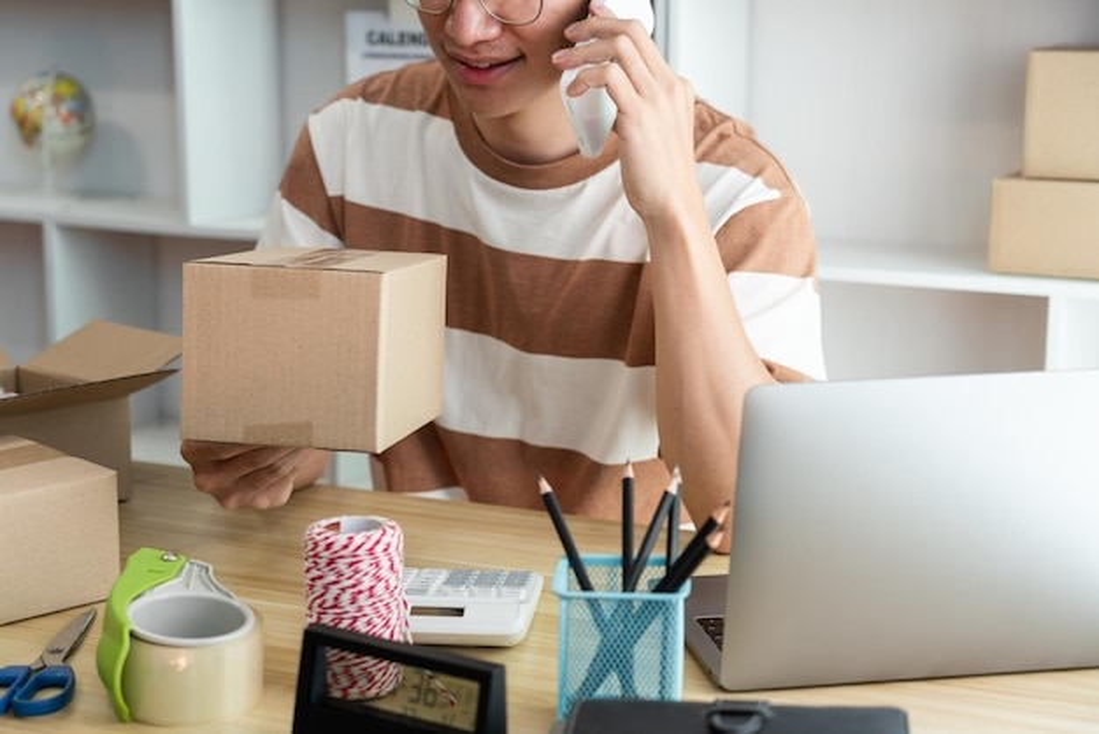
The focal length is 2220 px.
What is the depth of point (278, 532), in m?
1.86
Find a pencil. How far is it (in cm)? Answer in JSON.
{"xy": [627, 522], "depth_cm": 150.5}
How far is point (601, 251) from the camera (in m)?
2.12
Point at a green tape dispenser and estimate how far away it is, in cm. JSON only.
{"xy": [118, 617], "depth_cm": 146.9}
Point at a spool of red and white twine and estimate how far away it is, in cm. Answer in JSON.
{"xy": [357, 597], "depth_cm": 150.1}
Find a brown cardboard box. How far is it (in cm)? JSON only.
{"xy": [311, 346], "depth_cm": 162.7}
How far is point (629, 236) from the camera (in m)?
2.11
